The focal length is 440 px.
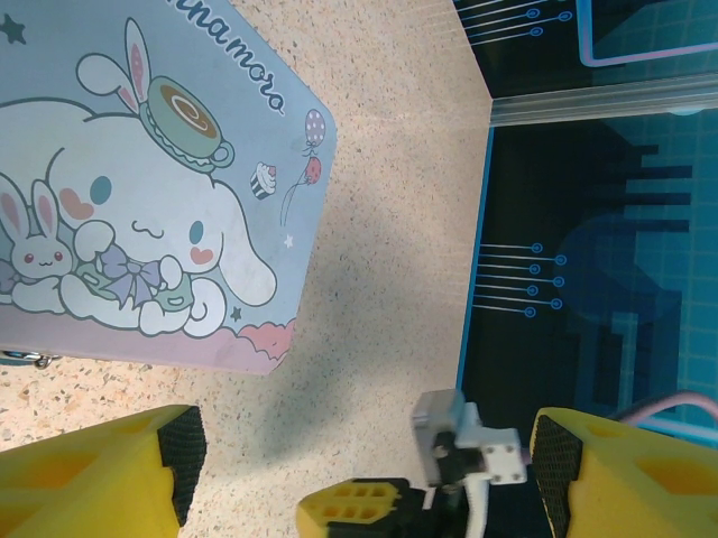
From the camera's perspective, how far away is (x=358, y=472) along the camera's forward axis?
0.428 meters

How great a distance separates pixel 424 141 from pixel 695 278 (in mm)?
459

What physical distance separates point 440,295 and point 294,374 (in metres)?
0.317

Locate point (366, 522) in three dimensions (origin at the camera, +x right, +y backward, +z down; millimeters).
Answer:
(4, -238, 140)

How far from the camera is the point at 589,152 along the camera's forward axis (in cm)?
73.8

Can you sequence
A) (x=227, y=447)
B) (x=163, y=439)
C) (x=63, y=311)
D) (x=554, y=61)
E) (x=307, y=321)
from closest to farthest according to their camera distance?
(x=163, y=439)
(x=63, y=311)
(x=227, y=447)
(x=307, y=321)
(x=554, y=61)

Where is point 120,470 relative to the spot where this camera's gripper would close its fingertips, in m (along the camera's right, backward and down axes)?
(-0.037, 0.028, -0.004)

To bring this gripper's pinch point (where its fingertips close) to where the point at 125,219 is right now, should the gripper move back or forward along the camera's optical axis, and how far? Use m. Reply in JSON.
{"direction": "forward", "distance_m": 0.035}

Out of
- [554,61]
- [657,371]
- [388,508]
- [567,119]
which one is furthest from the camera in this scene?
[567,119]

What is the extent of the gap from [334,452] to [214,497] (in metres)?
0.140

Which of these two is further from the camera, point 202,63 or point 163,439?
point 202,63

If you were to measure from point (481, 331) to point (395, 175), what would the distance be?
1.345ft

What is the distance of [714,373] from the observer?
596mm

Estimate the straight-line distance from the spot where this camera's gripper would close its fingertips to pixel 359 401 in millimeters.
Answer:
340

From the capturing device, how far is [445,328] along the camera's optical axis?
632 mm

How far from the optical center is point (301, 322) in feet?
1.085

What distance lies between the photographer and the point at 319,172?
209 millimetres

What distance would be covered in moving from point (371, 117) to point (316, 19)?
0.103 meters

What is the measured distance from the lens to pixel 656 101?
68.7cm

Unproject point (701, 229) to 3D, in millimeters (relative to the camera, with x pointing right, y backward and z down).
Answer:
(507, -639, -58)

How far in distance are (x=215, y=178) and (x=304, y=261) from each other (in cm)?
6.3

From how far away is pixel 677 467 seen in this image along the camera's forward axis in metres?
0.068

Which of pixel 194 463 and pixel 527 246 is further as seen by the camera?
pixel 527 246

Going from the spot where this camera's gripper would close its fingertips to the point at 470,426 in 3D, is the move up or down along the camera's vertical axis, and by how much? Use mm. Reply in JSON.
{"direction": "down", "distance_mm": 48}

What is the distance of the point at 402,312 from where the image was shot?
49.3 centimetres

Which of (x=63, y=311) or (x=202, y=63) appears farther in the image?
(x=202, y=63)

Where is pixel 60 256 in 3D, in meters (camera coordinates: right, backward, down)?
(-0.079, -0.114, -0.003)
